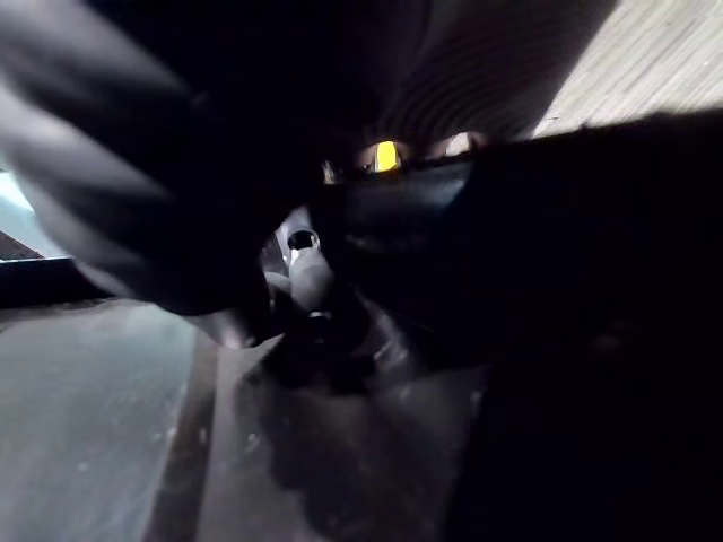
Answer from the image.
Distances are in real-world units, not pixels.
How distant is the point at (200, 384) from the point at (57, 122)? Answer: about 95 mm
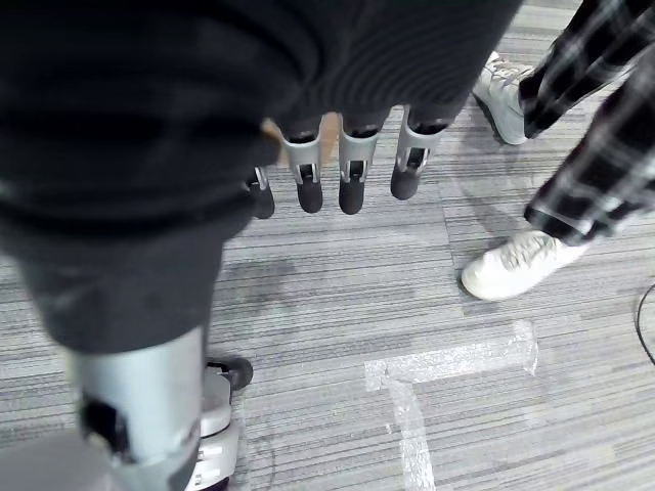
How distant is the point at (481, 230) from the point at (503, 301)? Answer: about 151 mm
